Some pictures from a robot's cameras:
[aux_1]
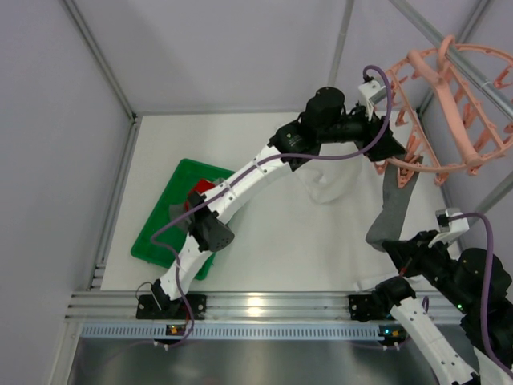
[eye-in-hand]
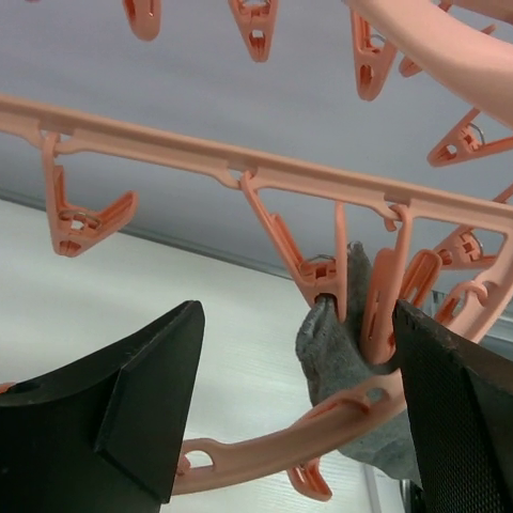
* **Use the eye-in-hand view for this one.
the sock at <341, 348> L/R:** right
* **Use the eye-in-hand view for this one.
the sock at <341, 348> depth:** 17 centimetres
